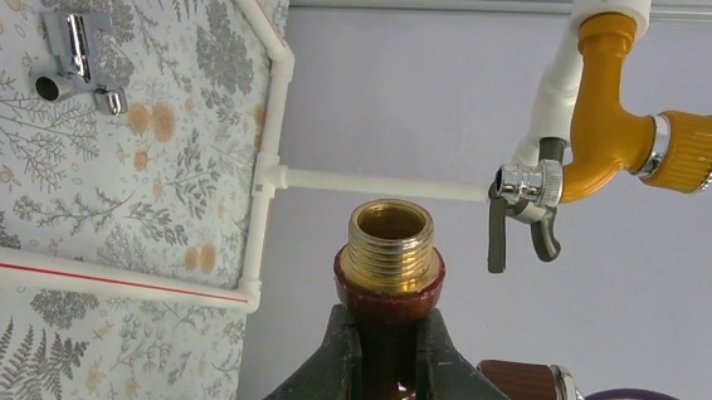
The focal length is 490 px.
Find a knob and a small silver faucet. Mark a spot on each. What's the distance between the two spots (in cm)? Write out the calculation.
Knob: at (689, 150), depth ≈ 22.6 cm
Small silver faucet: at (72, 32), depth ≈ 35.1 cm
Difference across the image ≈ 38.7 cm
Depth difference = 35.1 − 22.6 = 12.5 cm
Distance = √(difference across the image² + depth difference²) = √(38.7² + 12.5²) = 40.7 cm
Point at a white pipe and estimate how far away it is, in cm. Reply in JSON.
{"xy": [305, 179], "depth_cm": 71.5}
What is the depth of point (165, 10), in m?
0.486
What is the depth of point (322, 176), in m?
0.710
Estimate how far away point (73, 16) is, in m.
0.349
